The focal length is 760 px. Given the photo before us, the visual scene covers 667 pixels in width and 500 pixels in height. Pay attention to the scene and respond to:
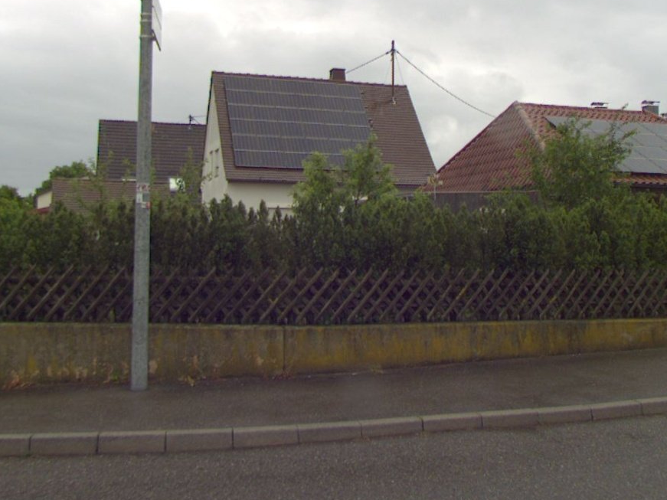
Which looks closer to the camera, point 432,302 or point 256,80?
point 432,302

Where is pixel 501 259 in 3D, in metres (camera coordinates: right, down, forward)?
(1.95, 0.10, 8.97)

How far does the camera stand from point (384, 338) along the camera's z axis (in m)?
8.16

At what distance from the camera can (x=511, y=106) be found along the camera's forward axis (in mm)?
22494

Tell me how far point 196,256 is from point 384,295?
207 cm

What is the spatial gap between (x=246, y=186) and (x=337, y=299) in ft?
73.9

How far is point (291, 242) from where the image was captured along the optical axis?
26.9ft

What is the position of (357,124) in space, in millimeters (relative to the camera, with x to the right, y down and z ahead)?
(1006, -5337, 33351)

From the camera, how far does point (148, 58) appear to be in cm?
724

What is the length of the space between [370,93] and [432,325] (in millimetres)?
27718

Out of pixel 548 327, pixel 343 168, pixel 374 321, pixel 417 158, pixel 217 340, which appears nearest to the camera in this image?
pixel 217 340

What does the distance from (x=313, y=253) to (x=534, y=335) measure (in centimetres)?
273

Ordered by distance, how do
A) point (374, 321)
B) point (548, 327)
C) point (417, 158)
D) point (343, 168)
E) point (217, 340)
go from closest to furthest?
1. point (217, 340)
2. point (374, 321)
3. point (548, 327)
4. point (343, 168)
5. point (417, 158)

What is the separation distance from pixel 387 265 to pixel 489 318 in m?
1.32

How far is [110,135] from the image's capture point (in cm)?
5128

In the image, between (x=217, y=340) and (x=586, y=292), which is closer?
(x=217, y=340)

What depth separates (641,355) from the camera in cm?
905

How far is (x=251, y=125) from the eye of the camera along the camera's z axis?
3166 cm

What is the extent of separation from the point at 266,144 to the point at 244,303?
2373cm

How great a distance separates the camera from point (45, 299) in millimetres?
7694

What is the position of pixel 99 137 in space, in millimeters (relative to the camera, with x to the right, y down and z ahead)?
(-15953, -7414, 50952)

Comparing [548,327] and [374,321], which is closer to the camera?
[374,321]

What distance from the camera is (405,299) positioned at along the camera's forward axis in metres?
8.34
